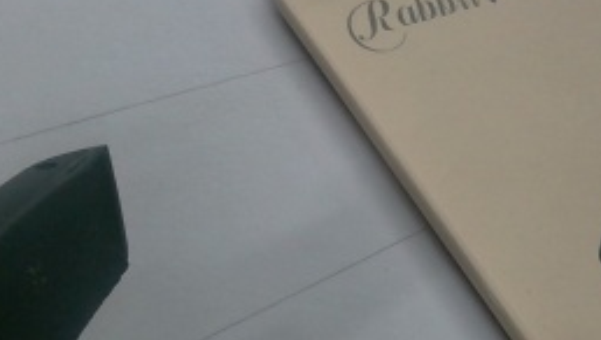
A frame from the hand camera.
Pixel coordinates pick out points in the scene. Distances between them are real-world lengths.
A straight line from the spot at pixel (x=338, y=189) to the spot at pixel (x=54, y=289) would be 5.4 inches long.
The picture puts the spot at pixel (x=222, y=96) at a depth of 8.3 inches.
The distance separating the spot at pixel (x=373, y=12) and the spot at pixel (x=345, y=78) is roughly 2.2 inches.
From the lens, the spot at pixel (x=345, y=78) is about 8.3 inches away.
In this image, the depth of the spot at pixel (x=404, y=47) is roughly 9.5 inches.
Looking at the spot at pixel (x=373, y=12) and the spot at pixel (x=54, y=289), the one further back is the spot at pixel (x=373, y=12).
Between the spot at pixel (x=29, y=334) and the spot at pixel (x=338, y=189), the one that comes first in depth is the spot at pixel (x=29, y=334).
